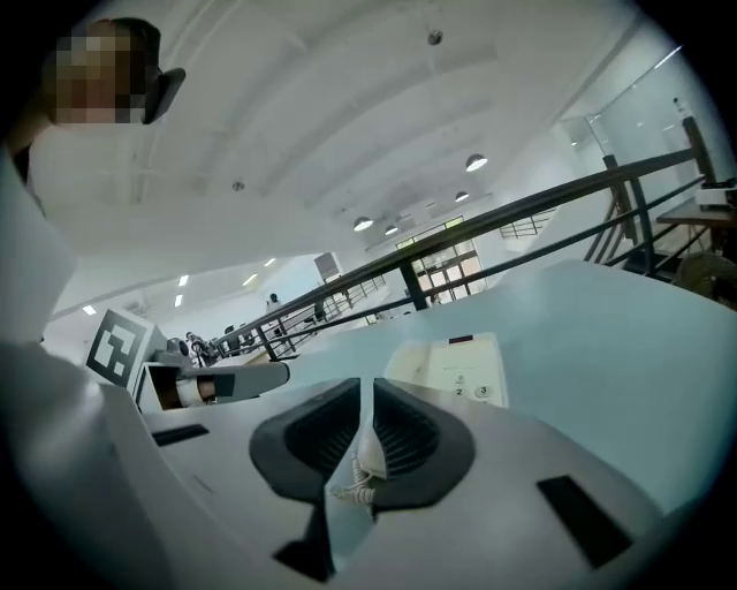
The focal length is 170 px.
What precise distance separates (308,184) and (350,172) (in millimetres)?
1126

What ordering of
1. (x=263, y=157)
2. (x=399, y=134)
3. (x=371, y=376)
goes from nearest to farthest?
(x=371, y=376), (x=263, y=157), (x=399, y=134)

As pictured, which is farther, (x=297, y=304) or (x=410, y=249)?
(x=297, y=304)

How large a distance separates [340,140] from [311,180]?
1209mm

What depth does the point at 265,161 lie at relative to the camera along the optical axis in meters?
2.475

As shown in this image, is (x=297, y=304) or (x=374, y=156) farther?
(x=374, y=156)

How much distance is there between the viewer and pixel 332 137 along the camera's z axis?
2.667 m

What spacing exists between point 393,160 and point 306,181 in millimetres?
2295

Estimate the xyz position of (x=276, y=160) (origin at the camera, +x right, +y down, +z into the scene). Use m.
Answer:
(-1.744, -2.486, 2.602)

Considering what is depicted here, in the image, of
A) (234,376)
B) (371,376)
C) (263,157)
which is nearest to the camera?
(234,376)

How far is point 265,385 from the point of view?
0.144 metres

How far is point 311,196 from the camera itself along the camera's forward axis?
421.0 cm

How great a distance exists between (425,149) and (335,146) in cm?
242.2

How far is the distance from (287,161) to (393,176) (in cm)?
310.9

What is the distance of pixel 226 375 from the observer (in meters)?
0.118

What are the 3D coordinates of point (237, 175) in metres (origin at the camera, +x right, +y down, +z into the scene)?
(-2.410, -2.135, 2.382)

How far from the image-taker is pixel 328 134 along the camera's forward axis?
2.552 m

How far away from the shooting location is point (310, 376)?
21.71 inches

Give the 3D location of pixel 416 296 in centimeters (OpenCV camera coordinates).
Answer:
(22.3, 2.3, 80.5)

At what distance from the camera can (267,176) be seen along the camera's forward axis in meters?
2.844

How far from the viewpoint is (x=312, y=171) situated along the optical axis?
3.352m

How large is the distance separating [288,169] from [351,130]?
150.1 centimetres

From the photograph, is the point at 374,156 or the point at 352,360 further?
the point at 374,156
